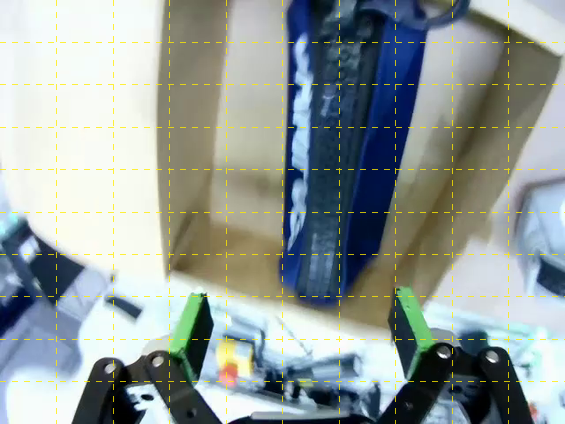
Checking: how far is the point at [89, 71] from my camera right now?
14.1 cm

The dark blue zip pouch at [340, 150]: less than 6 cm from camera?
no

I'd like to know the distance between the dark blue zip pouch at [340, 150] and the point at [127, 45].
11.5 cm

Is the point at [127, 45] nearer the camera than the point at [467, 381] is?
no

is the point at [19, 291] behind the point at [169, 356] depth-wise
yes

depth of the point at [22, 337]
226.4 cm

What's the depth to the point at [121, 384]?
9.1 cm

